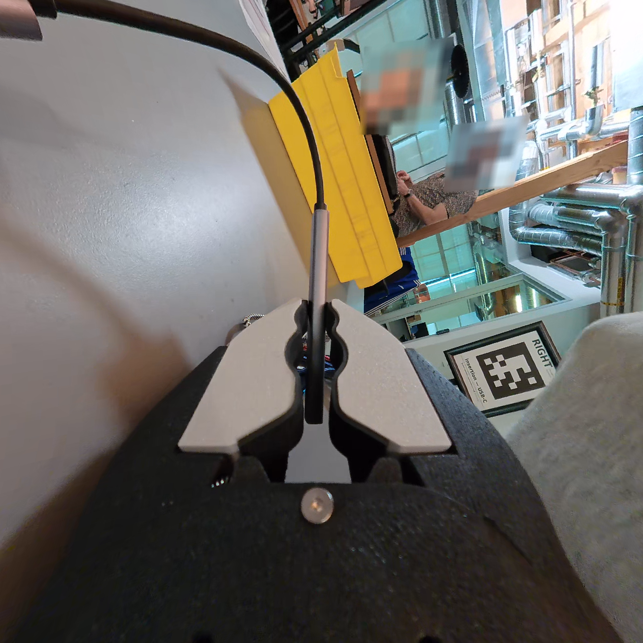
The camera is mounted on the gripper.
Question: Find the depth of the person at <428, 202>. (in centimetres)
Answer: 204.2 cm

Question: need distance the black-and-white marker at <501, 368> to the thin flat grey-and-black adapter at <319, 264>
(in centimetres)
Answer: 98.5 cm

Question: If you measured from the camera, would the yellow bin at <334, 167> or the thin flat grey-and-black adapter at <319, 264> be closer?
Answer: The thin flat grey-and-black adapter

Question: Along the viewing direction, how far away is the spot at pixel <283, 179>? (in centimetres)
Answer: 32.5 cm

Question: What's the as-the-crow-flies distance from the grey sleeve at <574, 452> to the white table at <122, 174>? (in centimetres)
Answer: 22.9 cm

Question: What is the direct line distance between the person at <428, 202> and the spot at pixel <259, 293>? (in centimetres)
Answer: 222.4 cm

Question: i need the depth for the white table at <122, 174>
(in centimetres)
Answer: 11.0 cm

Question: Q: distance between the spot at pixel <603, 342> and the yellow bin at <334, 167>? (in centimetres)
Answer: 34.8 cm

